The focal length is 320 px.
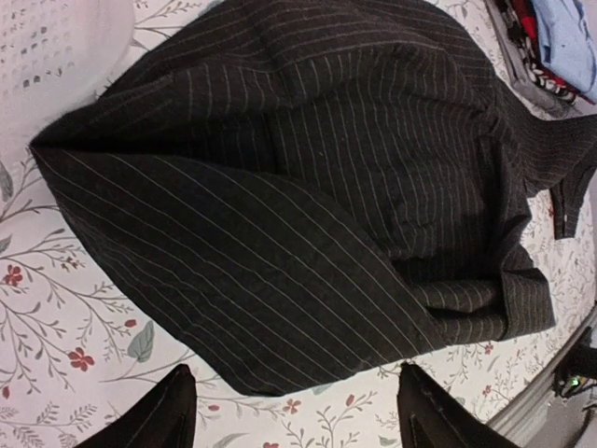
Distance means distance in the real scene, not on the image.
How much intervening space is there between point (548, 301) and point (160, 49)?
1.339 feet

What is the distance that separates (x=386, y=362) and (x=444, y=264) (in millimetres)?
112

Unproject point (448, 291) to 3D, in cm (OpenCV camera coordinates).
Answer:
(11.6, 5.4, 21.8)

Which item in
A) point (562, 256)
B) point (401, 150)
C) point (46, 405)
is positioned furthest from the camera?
point (562, 256)

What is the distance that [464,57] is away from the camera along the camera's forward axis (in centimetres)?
30.6

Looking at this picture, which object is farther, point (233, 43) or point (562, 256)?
point (562, 256)

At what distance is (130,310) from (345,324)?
0.472 feet

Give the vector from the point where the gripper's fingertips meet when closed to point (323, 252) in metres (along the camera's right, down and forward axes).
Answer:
(0.016, -0.032, 0.095)

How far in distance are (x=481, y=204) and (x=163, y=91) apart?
12.07 inches

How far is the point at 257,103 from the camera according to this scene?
18.8cm

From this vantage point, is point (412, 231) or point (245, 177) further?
point (412, 231)

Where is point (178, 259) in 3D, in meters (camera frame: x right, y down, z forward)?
(-0.065, 0.022, 0.168)

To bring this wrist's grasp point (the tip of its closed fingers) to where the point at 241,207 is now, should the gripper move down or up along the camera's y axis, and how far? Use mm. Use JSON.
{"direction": "up", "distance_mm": 58}

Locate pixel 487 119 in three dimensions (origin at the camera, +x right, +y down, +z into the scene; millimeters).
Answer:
(216, -113, 303)

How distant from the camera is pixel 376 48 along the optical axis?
8.78 inches

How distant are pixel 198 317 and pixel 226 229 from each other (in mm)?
66

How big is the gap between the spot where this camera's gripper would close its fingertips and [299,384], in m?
0.125

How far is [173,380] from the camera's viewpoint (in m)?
0.079

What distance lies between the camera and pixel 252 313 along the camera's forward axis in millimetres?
186

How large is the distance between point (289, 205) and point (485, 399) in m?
0.370

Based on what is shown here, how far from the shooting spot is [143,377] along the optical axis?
18.8 centimetres

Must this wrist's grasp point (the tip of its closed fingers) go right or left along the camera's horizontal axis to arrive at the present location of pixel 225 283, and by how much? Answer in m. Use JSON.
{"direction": "left", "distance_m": 0.041}

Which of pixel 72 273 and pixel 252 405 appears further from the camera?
pixel 252 405

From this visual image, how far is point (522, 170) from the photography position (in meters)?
0.333

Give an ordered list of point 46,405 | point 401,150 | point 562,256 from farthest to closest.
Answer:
1. point 562,256
2. point 401,150
3. point 46,405

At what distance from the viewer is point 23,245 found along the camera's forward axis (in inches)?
6.43

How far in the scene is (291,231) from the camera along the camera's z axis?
7.10 inches
